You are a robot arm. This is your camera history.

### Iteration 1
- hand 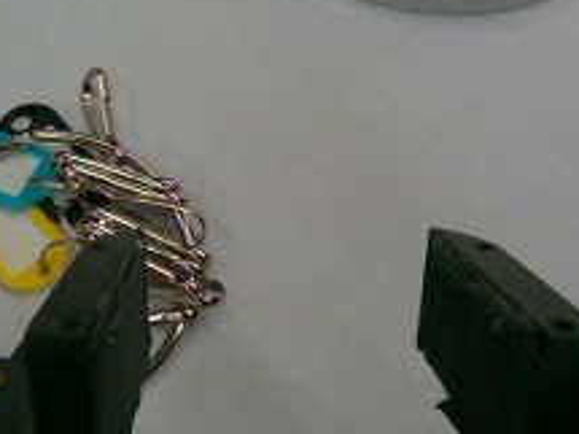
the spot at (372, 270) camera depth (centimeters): 17.8
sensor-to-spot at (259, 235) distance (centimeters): 17.8
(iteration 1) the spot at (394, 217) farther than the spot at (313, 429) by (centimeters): 3.1
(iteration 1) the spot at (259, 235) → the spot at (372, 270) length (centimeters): 3.5

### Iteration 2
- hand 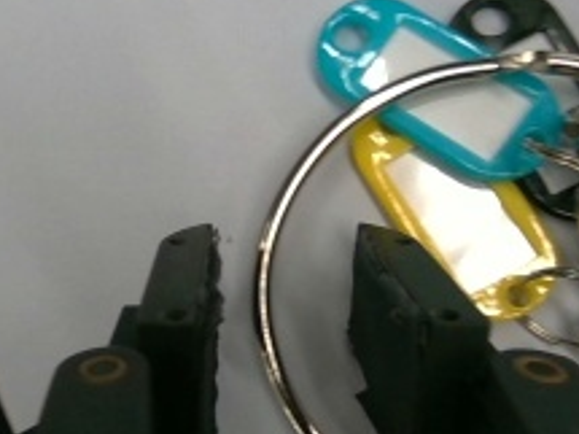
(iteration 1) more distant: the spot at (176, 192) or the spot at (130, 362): spot at (176, 192)

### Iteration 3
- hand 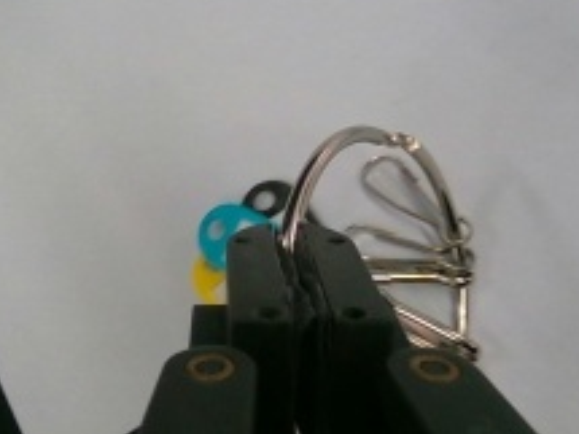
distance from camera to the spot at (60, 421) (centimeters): 20.3
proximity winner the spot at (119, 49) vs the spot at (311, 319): spot at (311, 319)

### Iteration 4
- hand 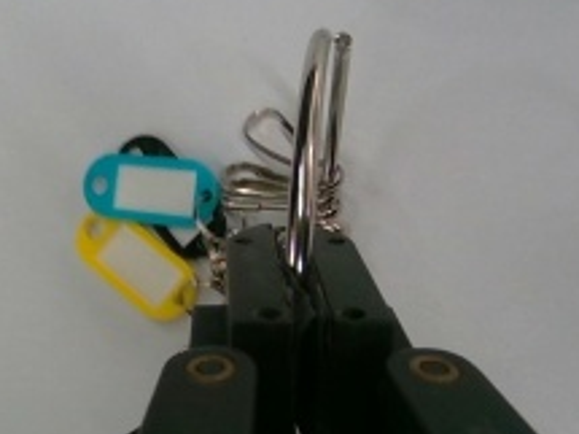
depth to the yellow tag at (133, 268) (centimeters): 19.2
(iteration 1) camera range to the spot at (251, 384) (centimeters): 15.9
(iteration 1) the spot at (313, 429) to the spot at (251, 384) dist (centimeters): 2.0
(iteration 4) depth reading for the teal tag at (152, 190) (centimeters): 18.8
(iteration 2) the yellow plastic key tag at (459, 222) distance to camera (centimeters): 11.1
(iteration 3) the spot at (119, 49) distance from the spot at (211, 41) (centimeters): 3.7
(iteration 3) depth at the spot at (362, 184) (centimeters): 19.1
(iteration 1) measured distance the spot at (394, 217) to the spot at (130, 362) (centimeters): 12.1
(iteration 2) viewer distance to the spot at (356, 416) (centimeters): 11.1
